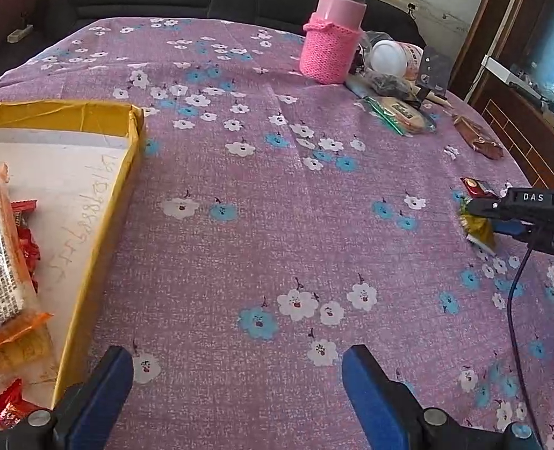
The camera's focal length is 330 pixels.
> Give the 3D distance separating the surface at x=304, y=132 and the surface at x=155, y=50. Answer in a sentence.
The distance from the surface at x=304, y=132 to the surface at x=155, y=50 is 11.8 inches.
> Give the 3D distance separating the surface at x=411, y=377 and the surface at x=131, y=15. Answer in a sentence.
The distance from the surface at x=411, y=377 to the surface at x=131, y=15 is 62.3 inches.
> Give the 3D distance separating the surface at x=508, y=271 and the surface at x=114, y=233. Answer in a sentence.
The distance from the surface at x=508, y=271 to the surface at x=114, y=233 is 14.9 inches.
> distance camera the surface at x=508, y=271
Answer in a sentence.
The surface at x=508, y=271 lies at roughly 11.8 inches from the camera.
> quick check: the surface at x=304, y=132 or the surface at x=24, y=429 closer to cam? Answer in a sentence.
Weighing the surface at x=304, y=132 against the surface at x=24, y=429 for camera distance, the nearer is the surface at x=24, y=429.
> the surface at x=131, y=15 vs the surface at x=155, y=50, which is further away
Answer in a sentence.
Of the surface at x=131, y=15 and the surface at x=155, y=50, the one farther from the camera is the surface at x=131, y=15.
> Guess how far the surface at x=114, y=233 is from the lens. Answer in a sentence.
From the viewpoint of this photo, the surface at x=114, y=233 is 7.3 inches away.
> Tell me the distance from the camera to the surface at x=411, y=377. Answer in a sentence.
From the lens, the surface at x=411, y=377 is about 7.5 inches away.
